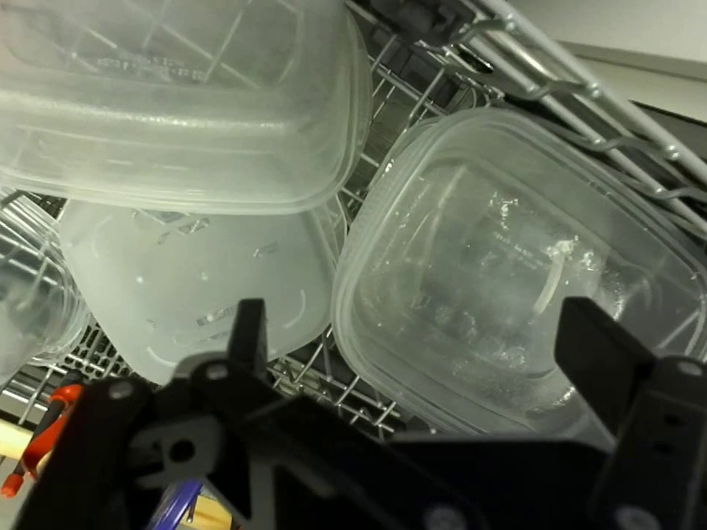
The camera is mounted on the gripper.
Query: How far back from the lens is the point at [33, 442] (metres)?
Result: 0.384 meters.
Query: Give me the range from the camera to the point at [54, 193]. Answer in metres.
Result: 0.262 meters.
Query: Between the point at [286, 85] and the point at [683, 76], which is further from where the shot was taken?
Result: The point at [683, 76].
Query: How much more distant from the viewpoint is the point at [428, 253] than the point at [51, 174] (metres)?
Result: 0.061 meters.
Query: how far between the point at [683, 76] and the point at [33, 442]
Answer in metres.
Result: 0.537 meters.
